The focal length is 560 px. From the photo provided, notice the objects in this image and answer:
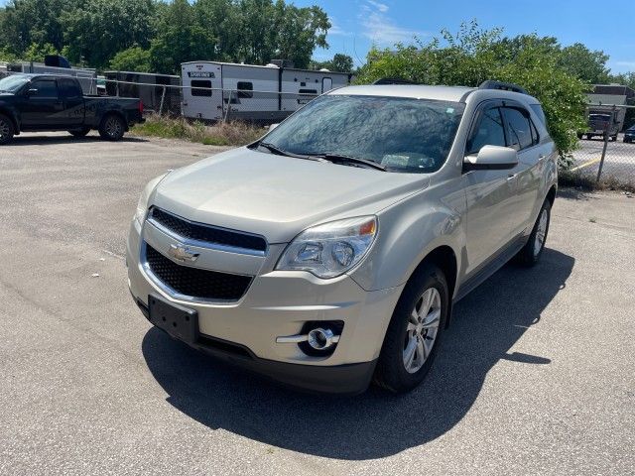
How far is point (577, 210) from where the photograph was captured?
942 cm

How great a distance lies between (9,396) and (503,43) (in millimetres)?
12084

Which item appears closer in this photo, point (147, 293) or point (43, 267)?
point (147, 293)

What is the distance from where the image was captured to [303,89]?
26.2 meters

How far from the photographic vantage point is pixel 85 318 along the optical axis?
4207mm

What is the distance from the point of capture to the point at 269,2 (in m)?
64.2

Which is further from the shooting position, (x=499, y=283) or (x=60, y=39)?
(x=60, y=39)

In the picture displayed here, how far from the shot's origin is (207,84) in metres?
23.0

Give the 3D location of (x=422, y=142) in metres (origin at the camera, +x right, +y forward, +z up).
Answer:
(0.74, 3.92, 0.68)

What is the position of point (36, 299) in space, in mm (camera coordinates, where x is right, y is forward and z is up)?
(-2284, 4508, -503)

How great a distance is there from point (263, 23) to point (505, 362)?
64.4 m

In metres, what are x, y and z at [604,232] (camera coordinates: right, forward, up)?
(4.11, 7.94, 0.08)

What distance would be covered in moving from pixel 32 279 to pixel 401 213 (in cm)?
356

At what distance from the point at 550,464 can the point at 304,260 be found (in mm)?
1626

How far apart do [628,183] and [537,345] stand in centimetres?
900

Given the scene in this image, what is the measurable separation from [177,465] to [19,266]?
3.48 metres

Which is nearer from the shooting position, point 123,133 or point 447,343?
point 447,343

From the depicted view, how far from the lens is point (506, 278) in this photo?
19.0 ft

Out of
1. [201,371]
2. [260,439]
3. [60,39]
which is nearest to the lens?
[260,439]

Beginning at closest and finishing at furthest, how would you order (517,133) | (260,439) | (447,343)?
(260,439)
(447,343)
(517,133)

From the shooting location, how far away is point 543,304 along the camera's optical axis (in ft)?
16.6

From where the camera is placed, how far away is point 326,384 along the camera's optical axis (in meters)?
2.89

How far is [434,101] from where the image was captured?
4270 mm
